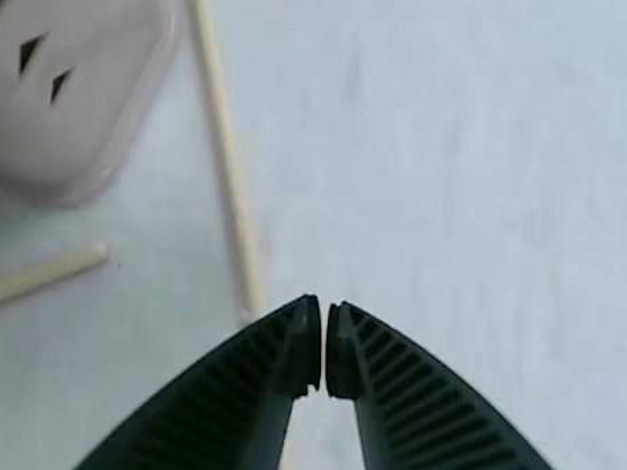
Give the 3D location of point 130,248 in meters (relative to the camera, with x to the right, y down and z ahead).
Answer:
(-0.052, 0.004, 0.181)

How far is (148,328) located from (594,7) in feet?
0.567

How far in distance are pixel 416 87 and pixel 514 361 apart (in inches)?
3.49

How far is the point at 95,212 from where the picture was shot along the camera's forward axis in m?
0.182

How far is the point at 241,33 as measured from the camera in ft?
0.633

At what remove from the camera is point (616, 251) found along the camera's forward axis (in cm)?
18.6

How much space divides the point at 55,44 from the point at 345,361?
8.6 cm

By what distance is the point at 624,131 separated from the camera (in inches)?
7.60

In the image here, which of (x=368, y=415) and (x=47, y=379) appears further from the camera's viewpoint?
(x=47, y=379)

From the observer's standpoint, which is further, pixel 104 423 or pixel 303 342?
pixel 104 423

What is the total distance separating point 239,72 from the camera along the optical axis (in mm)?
191

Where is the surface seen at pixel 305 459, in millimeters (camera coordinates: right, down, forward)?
(-2, 62, 173)

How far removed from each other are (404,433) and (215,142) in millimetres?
118

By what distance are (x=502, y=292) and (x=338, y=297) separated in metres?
0.049

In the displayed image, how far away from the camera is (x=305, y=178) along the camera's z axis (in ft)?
0.610

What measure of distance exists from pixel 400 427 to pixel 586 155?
0.133m

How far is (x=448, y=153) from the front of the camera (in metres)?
0.189

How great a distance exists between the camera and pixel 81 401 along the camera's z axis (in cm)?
17.3

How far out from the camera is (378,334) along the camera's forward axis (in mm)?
120

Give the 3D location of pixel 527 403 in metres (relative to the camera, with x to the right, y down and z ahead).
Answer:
(0.062, 0.049, 0.178)

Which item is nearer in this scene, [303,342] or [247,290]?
[303,342]
